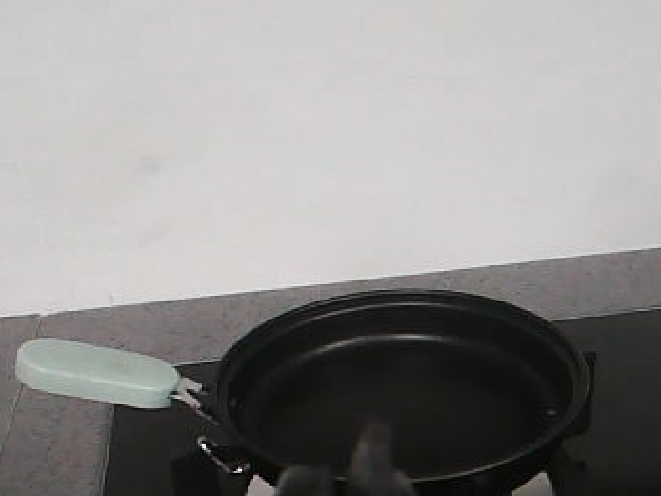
Input: Whats the length of the pale green handle at pixel (x=61, y=367)
Give it in m. Digits only.
Output: 0.065
Input: What distance separates the black frying pan at pixel (x=477, y=386) from the pale green handle at pixel (x=61, y=367) (m)? Digits only.
Output: 0.194
